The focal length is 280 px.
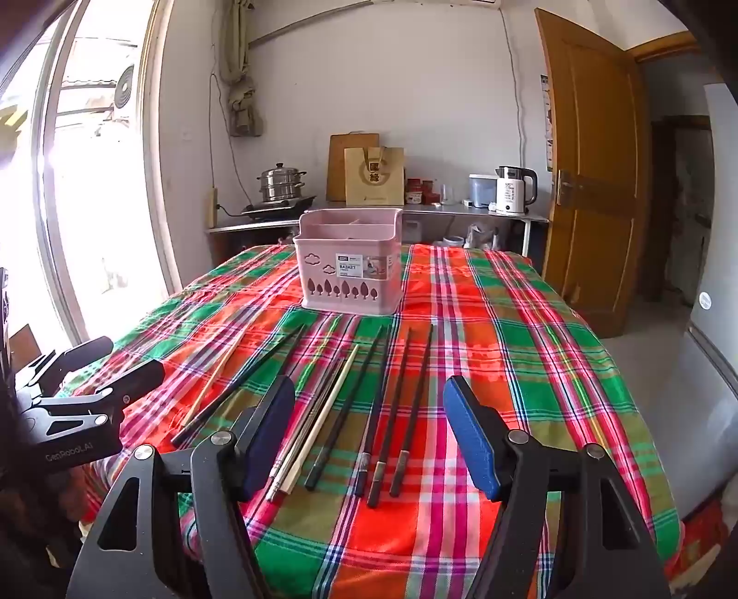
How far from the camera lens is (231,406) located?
0.814 ft

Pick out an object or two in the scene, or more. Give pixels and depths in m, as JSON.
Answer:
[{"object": "pale wooden chopstick", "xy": [323, 417], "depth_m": 0.239}, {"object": "plaid tablecloth", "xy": [531, 350], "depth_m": 0.302}, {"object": "pink divided utensil basket", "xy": [351, 272], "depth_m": 0.388}]

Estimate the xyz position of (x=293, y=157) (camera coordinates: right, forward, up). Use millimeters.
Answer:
(-482, 1633, 1001)

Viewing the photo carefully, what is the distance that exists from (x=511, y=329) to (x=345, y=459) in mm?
270

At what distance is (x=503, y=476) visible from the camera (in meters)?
0.060

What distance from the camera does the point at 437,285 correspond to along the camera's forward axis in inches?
19.19

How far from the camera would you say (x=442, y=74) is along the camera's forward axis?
123.1 centimetres

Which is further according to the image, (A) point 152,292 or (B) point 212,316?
(A) point 152,292

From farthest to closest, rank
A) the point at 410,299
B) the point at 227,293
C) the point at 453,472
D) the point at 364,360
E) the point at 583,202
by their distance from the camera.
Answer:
the point at 583,202, the point at 227,293, the point at 410,299, the point at 364,360, the point at 453,472

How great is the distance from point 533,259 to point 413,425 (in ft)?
4.506

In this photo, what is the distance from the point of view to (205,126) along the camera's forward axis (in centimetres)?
120.2

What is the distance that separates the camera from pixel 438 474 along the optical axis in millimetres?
181

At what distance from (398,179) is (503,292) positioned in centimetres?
112.2

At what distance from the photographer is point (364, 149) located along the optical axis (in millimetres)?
1299

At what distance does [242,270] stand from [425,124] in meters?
1.439

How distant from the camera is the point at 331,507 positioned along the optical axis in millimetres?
161

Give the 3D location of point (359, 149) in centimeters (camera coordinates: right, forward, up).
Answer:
(-3.6, 130.1, 82.6)

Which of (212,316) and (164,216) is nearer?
(212,316)
